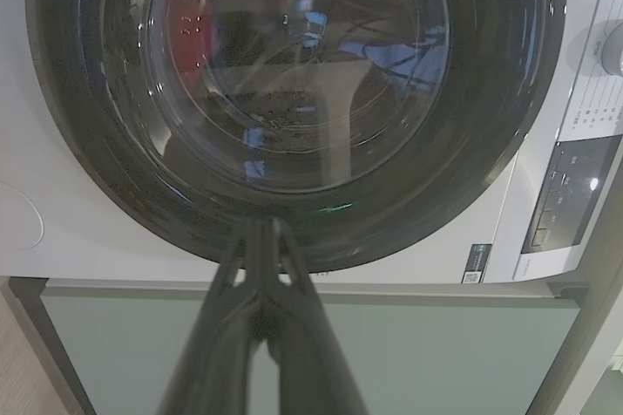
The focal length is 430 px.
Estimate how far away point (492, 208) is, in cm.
50.0
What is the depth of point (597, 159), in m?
0.474
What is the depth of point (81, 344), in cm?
69.5
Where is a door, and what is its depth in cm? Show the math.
Location: (501, 52)
Endpoints: (37, 75), (551, 75)
Size in pixels = 551 - 37 = 514 px
True size: about 48.5 cm
Depth = focal length * true size / size in pixels = 430 * 48.5 / 514 = 40.6 cm
